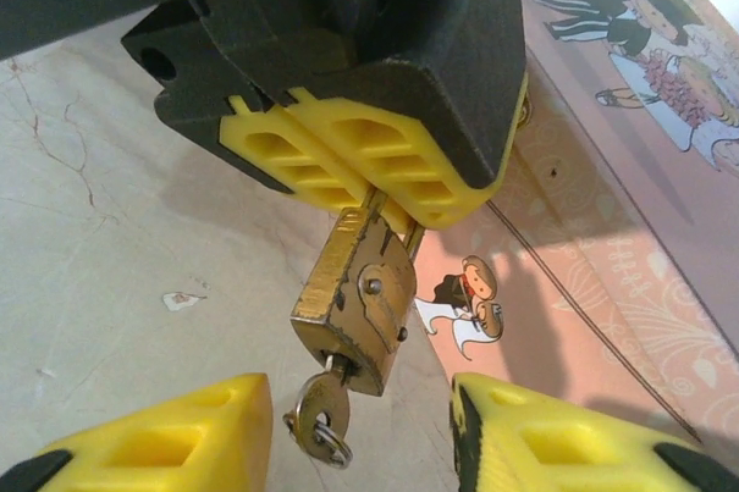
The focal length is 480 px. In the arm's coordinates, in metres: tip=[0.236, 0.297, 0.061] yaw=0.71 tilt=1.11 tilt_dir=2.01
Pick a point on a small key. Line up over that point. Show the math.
Small key: at (324, 403)
Where the gripper would land: (361, 398)
Gap right in the picture ≈ -0.008 m
Gap up in the picture ≈ -0.002 m
Picture right, in the arm's axes = (cos(yaw), sin(yaw)) = (cos(0.71), sin(0.71)) = (0.758, 0.652)
Picture up, in the arm's axes = (-sin(yaw), cos(yaw)) = (-0.652, 0.758)
Move = gap right × picture right + gap up × picture up = -0.008 × (0.758, 0.652) + (-0.002) × (-0.652, 0.758) = (-0.005, -0.007) m
Target = tip + move = (0.236, 0.297) + (-0.005, -0.007) = (0.231, 0.290) m
Distance to move = √((-0.005)² + (-0.007)²) = 0.009 m
Already lined up (within 0.02 m)? 0.009 < 0.02, so yes
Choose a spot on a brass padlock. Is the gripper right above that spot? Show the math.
Brass padlock: at (359, 304)
Where the gripper would land: (361, 398)
Gap right in the picture ≈ -0.005 m
Gap up in the picture ≈ 0.015 m
Picture right, in the arm's axes = (cos(yaw), sin(yaw)) = (cos(0.71), sin(0.71)) = (0.758, 0.652)
Picture up, in the arm's axes = (-sin(yaw), cos(yaw)) = (-0.652, 0.758)
Move = gap right × picture right + gap up × picture up = -0.005 × (0.758, 0.652) + 0.015 × (-0.652, 0.758) = (-0.014, 0.008) m
Target = tip + move = (0.236, 0.297) + (-0.014, 0.008) = (0.222, 0.305) m
Distance to move = √((-0.014)² + 0.008²) = 0.016 m
Lined up (within 0.02 m)? 0.016 < 0.02, so yes
